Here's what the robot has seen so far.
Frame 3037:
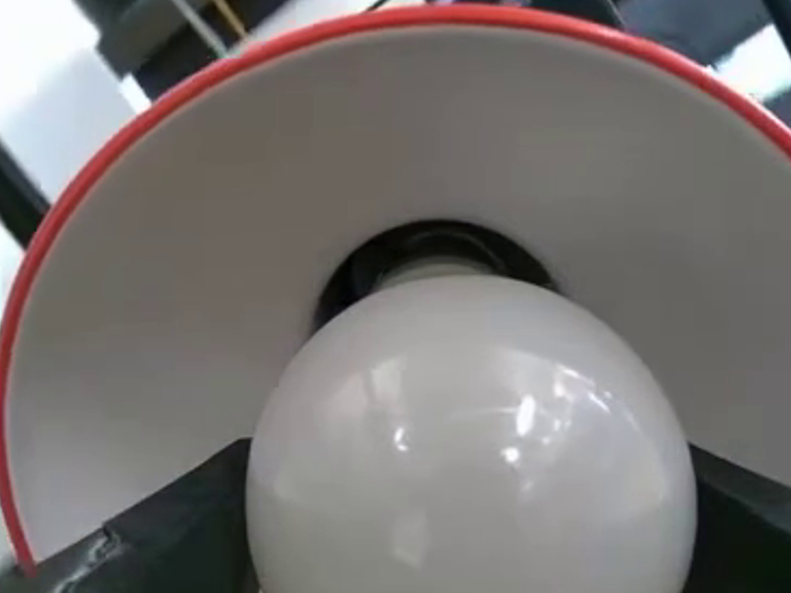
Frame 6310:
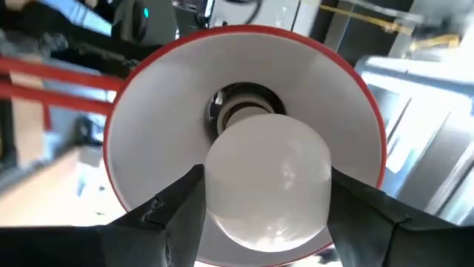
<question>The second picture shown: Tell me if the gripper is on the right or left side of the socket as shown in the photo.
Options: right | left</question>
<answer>right</answer>
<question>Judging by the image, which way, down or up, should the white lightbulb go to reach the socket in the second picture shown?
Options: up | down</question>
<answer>up</answer>
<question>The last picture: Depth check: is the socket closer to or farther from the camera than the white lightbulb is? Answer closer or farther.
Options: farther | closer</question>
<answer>farther</answer>
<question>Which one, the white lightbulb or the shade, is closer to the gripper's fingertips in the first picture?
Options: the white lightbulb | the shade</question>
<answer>the white lightbulb</answer>
